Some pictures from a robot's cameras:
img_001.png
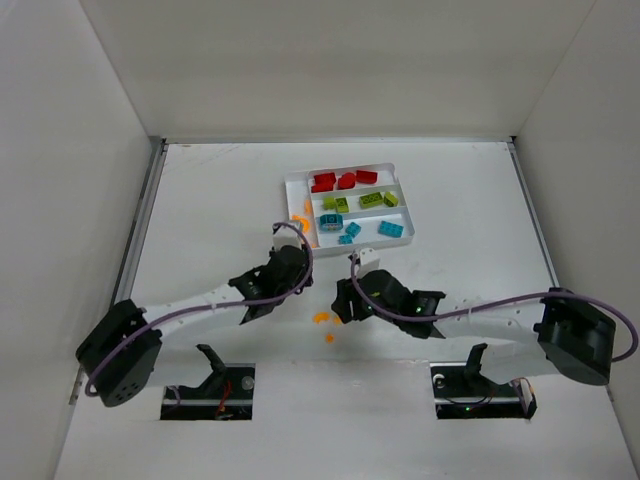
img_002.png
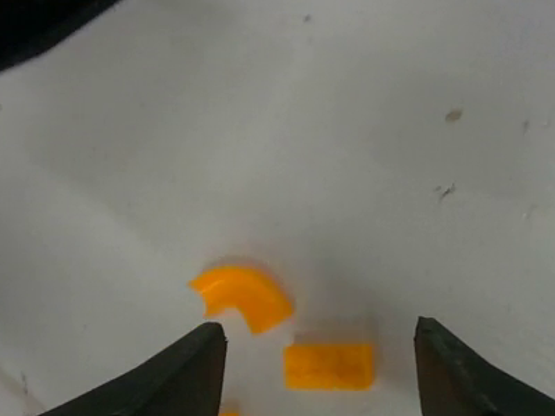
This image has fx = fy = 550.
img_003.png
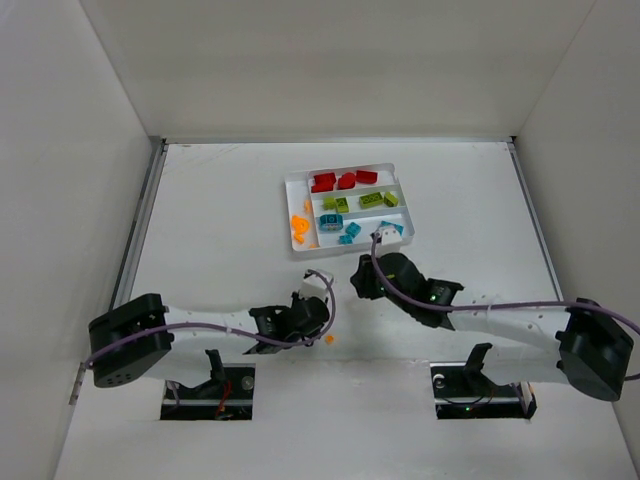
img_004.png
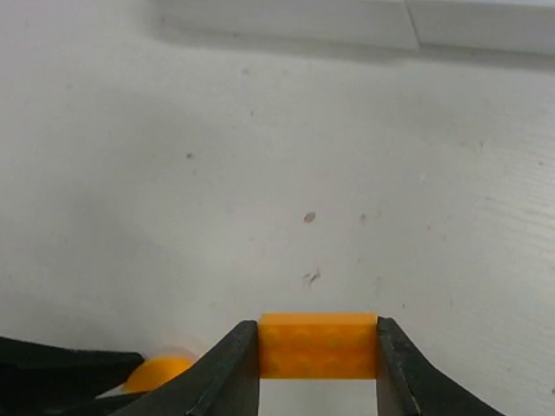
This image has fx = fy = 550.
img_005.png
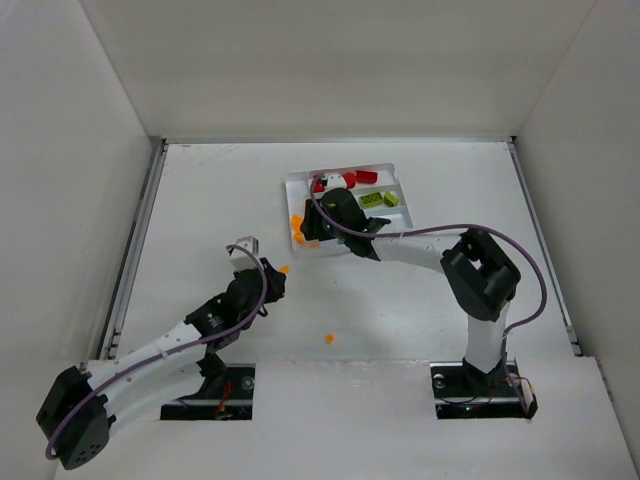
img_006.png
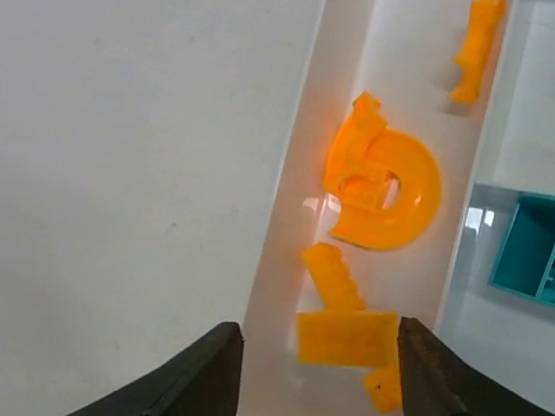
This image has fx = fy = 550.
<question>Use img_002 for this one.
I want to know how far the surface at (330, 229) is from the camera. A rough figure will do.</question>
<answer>206mm</answer>
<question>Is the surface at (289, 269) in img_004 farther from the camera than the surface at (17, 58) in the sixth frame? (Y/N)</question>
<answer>N</answer>
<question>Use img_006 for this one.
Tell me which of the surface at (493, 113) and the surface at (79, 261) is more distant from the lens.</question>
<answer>The surface at (79, 261)</answer>
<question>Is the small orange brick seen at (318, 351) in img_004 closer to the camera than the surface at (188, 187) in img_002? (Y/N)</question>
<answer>Y</answer>
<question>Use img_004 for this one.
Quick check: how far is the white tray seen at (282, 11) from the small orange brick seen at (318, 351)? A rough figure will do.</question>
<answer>153mm</answer>
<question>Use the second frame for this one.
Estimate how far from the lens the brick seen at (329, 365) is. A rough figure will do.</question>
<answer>198mm</answer>
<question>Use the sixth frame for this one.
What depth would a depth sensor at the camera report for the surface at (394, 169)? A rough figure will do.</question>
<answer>215mm</answer>
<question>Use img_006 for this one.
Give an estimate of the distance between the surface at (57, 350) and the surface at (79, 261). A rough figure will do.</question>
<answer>49mm</answer>
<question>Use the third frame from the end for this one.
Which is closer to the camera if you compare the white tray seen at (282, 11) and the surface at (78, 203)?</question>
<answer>The white tray seen at (282, 11)</answer>
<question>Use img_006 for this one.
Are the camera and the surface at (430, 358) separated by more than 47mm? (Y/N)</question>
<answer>Y</answer>
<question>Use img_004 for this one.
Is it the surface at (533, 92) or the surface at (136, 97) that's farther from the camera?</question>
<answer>The surface at (136, 97)</answer>
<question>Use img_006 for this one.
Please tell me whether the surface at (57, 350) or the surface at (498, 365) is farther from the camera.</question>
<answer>The surface at (57, 350)</answer>
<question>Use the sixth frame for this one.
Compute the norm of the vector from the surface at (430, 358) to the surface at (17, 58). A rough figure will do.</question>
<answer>322mm</answer>
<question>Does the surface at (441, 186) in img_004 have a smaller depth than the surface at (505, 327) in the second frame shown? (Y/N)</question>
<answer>N</answer>
